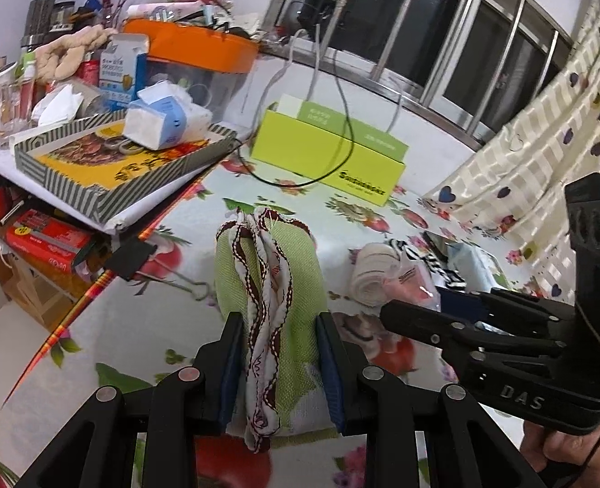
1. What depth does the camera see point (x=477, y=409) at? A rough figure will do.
It's 6 centimetres away.
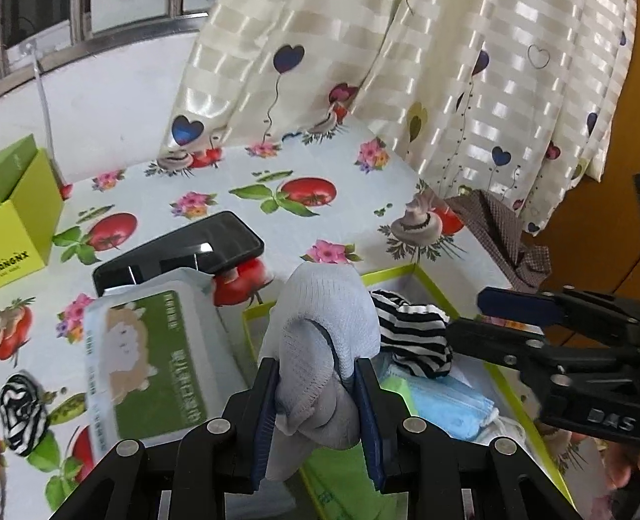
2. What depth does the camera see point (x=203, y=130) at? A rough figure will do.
It's 38 centimetres away.
